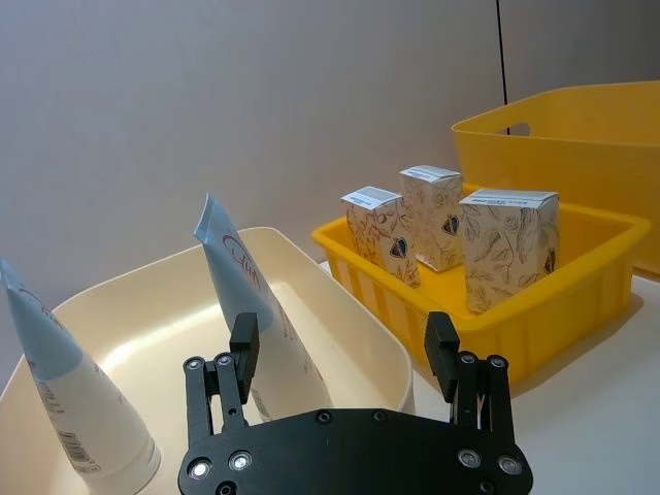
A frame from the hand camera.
From the lens, pixel [212, 271] is about 7.8 inches away.
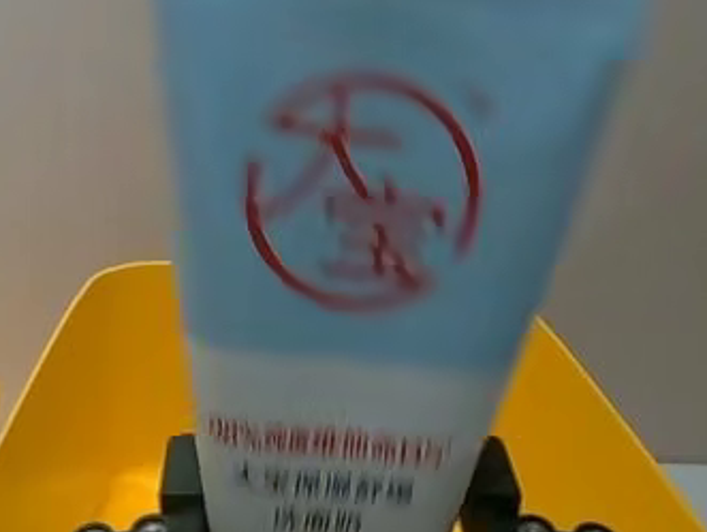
From the lens, pixel [665, 266] is about 18.1 inches away.
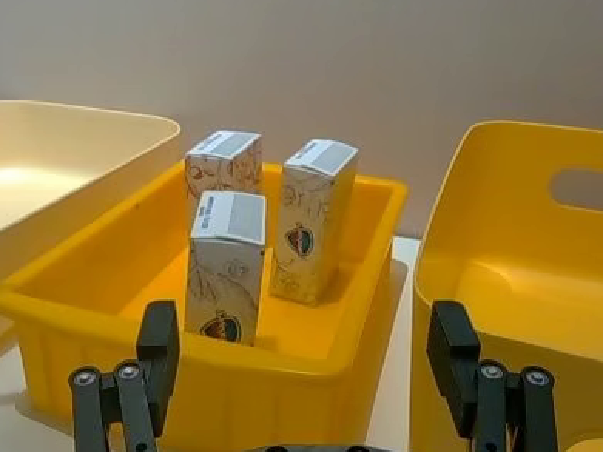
From the lens, pixel [244, 434] is about 10.9 inches away.
